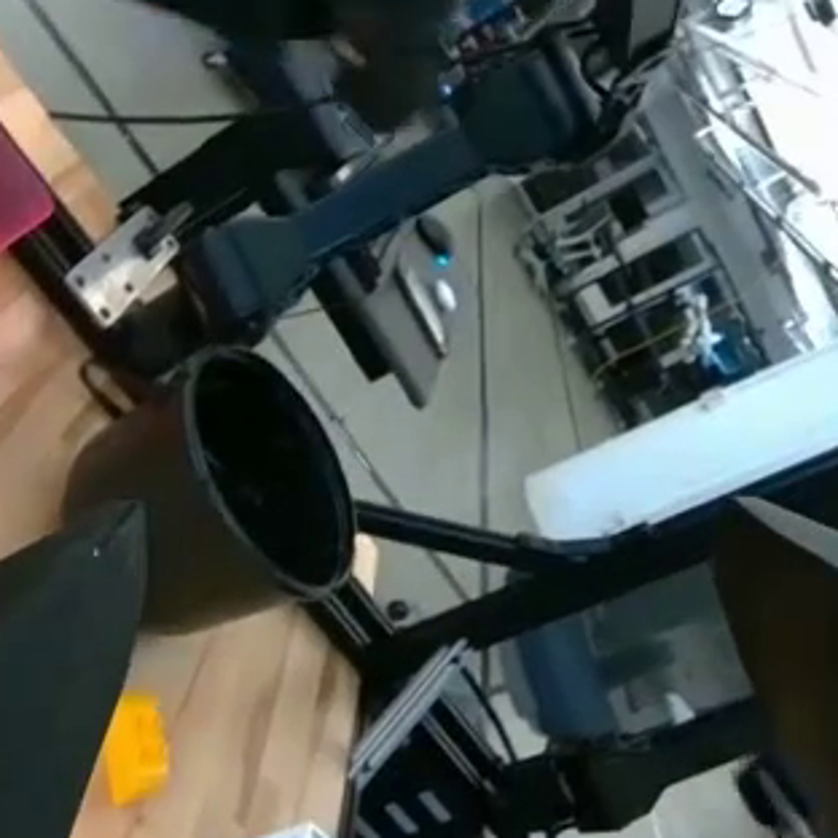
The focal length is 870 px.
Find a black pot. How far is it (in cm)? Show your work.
Location: (235, 546)
Opposite edges: (148, 402), (283, 599)
Apparent size = √((283 - 148)² + (599 - 402)²) = 239 px
True size ≈ 14.3 cm
Depth = focal length · true size / apparent size = 870 · 14.3 / 239 = 52.1 cm
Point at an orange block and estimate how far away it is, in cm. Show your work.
Location: (132, 748)
Opposite edges: (136, 694), (136, 799)
Apparent size = 799 - 694 = 105 px
True size ≈ 5.8 cm
Depth = focal length · true size / apparent size = 870 · 5.8 / 105 = 48.1 cm
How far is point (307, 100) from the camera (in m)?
1.063
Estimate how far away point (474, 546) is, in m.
0.729
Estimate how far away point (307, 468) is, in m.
0.640
